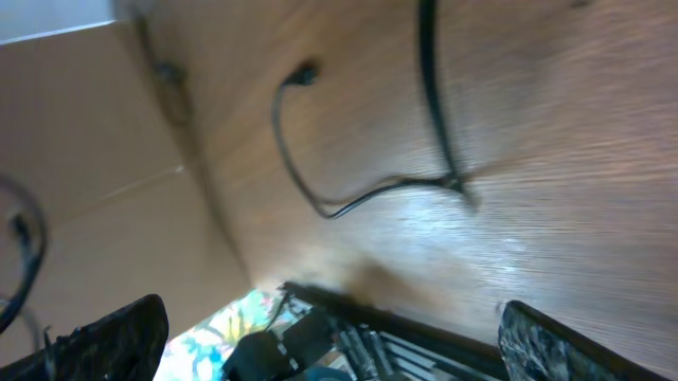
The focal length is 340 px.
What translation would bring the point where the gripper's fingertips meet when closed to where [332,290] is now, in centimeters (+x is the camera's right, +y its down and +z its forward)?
(-0.5, 11.6, 42.0)

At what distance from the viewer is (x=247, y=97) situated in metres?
0.44

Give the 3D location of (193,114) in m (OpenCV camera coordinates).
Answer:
(-0.284, -0.150, 0.683)

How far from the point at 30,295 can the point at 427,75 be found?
1.03 metres

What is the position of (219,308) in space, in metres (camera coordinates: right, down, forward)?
(-0.336, 0.343, 0.990)

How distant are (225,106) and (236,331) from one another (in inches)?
42.34

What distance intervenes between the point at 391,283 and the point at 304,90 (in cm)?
21.6

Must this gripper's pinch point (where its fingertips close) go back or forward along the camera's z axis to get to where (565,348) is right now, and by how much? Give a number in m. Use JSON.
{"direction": "back", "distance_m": 0.026}

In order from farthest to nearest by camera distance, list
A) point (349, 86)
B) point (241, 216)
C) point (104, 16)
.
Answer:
point (104, 16) > point (241, 216) > point (349, 86)

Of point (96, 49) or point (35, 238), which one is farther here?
point (96, 49)

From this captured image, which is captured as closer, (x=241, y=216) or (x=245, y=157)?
(x=245, y=157)

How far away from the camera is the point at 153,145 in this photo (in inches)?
37.02

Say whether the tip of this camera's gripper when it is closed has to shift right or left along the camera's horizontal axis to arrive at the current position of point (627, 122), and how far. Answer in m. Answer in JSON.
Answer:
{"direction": "right", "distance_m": 0.124}

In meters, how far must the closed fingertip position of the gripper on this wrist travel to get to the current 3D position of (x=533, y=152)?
0.15

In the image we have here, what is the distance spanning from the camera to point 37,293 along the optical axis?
80.7 cm

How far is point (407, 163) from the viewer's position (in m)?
0.26

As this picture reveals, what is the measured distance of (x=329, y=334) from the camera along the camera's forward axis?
0.48 m

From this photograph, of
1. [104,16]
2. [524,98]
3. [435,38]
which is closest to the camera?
[524,98]

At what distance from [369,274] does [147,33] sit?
653mm

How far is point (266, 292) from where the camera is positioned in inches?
35.26

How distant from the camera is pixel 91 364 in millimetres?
66

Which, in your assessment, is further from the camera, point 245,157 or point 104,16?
point 104,16

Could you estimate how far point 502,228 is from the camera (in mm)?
220

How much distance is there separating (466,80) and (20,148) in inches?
40.47

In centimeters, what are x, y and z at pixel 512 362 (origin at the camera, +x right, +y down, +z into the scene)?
(4.6, 4.5, 8.9)

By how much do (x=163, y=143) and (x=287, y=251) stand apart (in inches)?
22.94

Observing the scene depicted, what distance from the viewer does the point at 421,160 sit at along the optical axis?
249mm
